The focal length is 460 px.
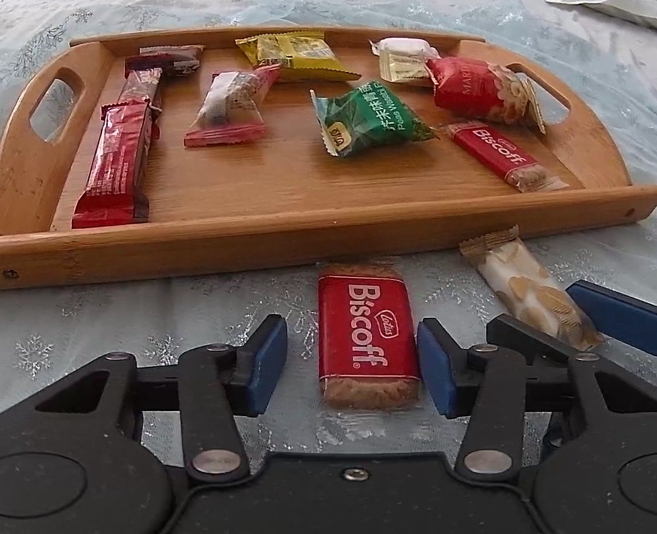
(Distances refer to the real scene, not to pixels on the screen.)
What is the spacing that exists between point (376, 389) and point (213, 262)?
8.2 cm

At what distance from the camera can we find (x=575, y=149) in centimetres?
26.6

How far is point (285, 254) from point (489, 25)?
1.402ft

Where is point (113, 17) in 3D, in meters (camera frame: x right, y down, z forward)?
(-0.184, -0.202, 0.316)

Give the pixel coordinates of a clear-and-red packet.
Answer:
[231, 108]

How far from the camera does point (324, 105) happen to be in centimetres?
25.9

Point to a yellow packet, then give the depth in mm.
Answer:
[296,56], 313 mm

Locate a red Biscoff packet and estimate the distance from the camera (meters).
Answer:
(368,340), 0.153 meters

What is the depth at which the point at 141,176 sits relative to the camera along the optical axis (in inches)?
8.11

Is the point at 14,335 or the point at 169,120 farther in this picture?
the point at 169,120

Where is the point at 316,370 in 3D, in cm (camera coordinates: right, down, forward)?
(-0.5, 3.6, 15.9)

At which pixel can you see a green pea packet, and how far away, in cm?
(371, 121), 24.1 cm

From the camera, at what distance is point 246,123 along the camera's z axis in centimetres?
24.3

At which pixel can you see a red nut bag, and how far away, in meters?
(482,93), 0.274 meters

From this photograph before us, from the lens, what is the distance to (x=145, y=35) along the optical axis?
1.065 ft

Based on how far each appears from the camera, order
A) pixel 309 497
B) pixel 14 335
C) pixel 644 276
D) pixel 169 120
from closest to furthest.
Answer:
pixel 309 497 → pixel 14 335 → pixel 644 276 → pixel 169 120

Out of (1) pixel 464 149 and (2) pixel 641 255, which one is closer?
(2) pixel 641 255

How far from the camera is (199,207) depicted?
210mm

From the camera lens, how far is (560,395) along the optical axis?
0.090 metres

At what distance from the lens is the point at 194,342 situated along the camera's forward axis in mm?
165

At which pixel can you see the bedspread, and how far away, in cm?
[18, 321], 15.9 cm

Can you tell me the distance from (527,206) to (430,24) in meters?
0.346

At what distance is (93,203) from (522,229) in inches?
7.99
